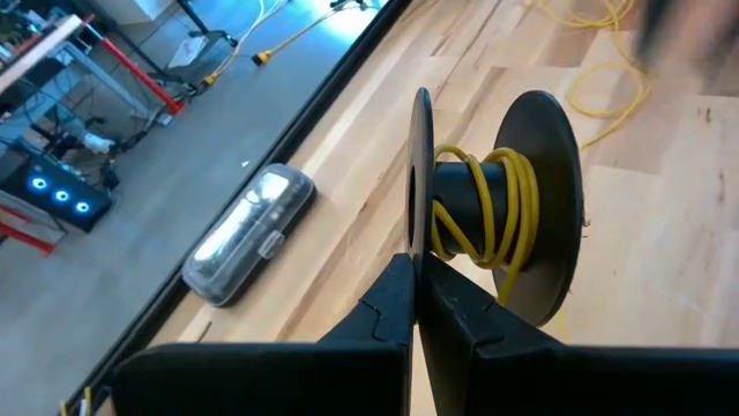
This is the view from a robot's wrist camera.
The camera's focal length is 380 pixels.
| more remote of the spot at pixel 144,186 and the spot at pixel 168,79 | spot at pixel 168,79 |
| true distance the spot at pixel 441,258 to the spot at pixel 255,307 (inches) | 10.9 |
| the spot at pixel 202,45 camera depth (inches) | 110.2 |
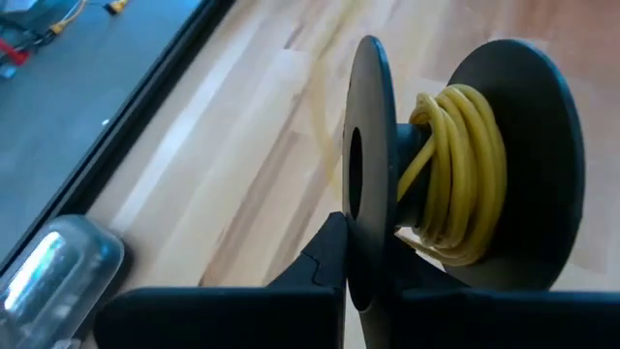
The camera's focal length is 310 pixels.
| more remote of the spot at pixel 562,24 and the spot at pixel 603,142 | spot at pixel 562,24 |
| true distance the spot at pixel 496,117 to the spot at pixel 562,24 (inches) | 8.8 |
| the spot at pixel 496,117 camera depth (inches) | 3.5 |
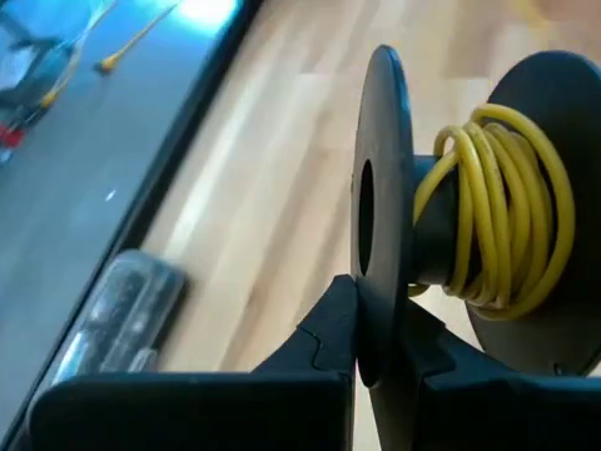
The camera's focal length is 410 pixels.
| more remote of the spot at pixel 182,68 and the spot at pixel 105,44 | spot at pixel 105,44 |
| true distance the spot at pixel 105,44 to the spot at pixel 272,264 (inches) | 119.0 |
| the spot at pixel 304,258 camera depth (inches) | 12.0 |
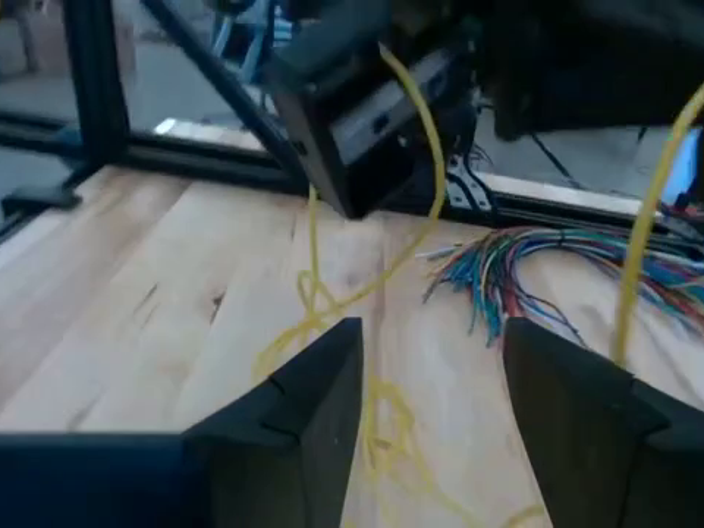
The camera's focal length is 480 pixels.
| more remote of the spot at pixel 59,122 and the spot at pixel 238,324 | spot at pixel 59,122 |
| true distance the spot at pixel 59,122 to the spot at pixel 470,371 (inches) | 21.2 |
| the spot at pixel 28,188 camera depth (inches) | 18.7 |
